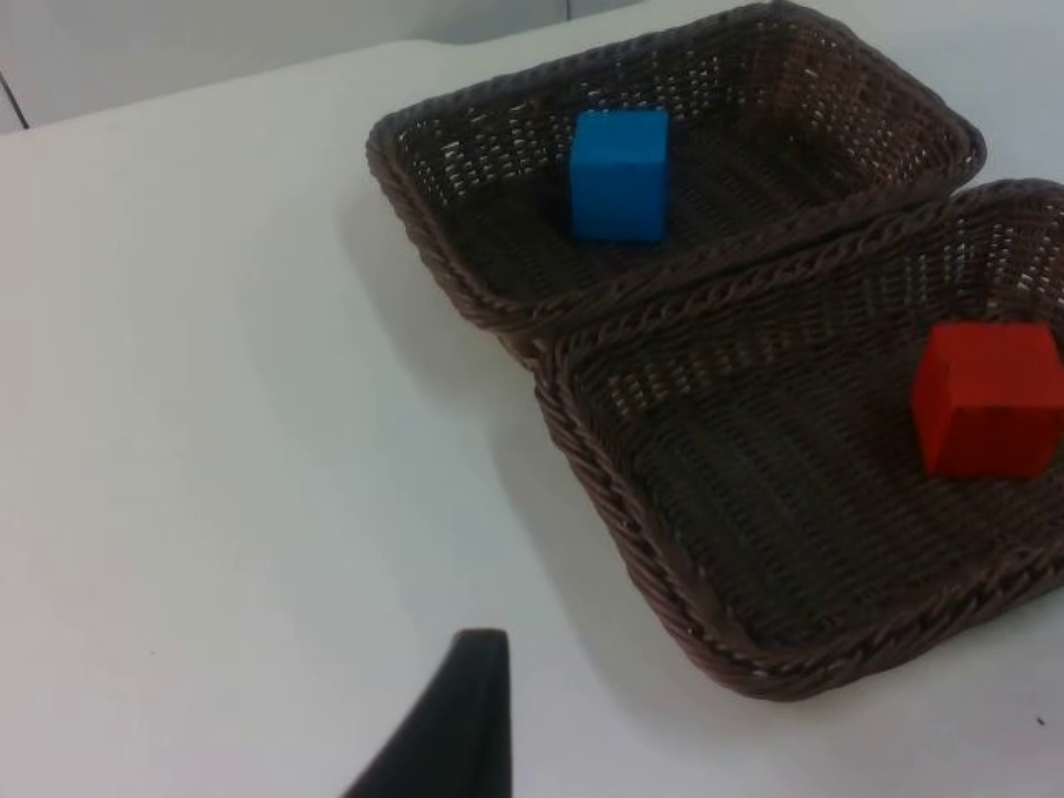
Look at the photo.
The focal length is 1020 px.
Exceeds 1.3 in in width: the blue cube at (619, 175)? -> Yes
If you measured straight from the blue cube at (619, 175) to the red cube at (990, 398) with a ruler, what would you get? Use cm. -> 21.5 cm
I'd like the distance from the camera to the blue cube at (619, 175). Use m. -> 0.532 m
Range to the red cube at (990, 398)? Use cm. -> 42.7 cm
